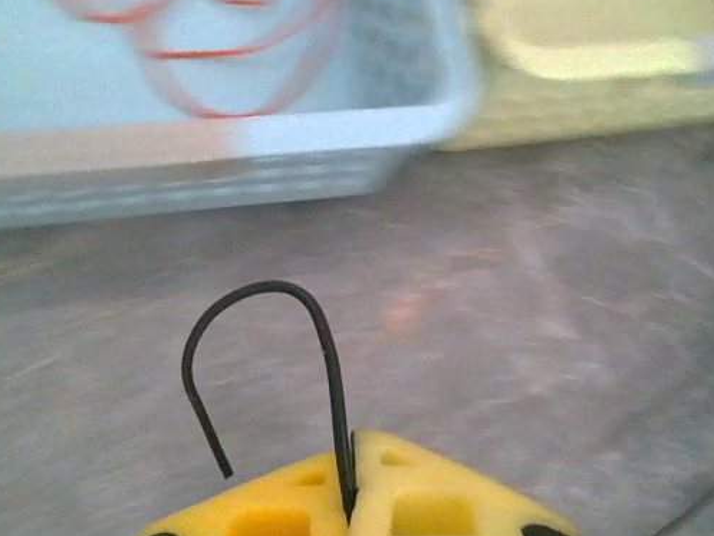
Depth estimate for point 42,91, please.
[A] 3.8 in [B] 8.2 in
[B]
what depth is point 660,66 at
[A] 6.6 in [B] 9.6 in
[A]
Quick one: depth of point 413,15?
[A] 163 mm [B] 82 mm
[A]
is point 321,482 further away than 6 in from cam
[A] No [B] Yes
[A]
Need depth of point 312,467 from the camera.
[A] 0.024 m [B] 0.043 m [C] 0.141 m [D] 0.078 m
[D]
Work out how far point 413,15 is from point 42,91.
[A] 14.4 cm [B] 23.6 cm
[A]
